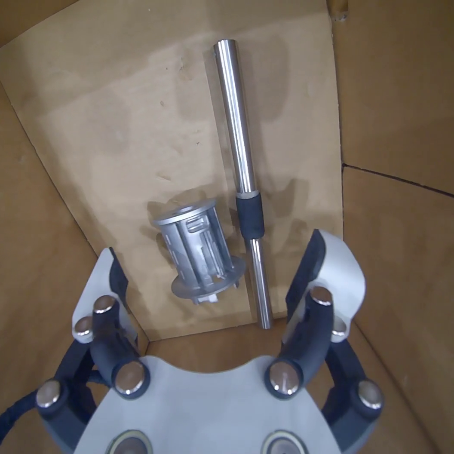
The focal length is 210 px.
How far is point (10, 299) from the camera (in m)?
0.11
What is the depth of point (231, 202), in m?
0.16
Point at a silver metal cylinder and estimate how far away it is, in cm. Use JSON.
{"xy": [192, 232], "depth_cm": 13.0}
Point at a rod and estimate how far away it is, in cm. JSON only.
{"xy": [247, 197], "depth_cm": 14.8}
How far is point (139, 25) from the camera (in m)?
0.11
